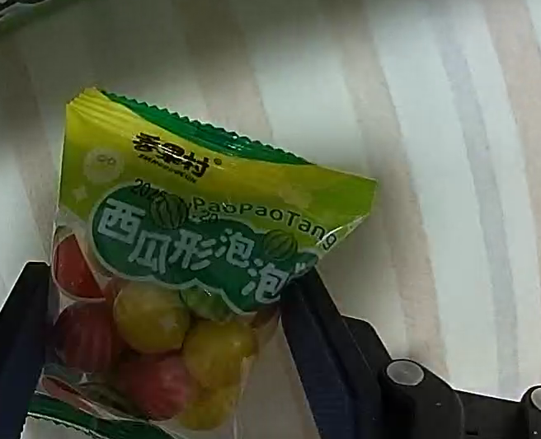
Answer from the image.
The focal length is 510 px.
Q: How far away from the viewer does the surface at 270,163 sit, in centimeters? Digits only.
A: 10.0
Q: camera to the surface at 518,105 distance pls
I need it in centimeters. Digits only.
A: 14.6
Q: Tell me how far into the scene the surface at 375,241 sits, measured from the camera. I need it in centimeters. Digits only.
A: 16.0
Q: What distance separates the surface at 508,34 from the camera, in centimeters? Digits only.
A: 14.1
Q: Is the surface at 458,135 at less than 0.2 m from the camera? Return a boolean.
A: True
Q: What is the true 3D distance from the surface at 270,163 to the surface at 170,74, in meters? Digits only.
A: 0.070
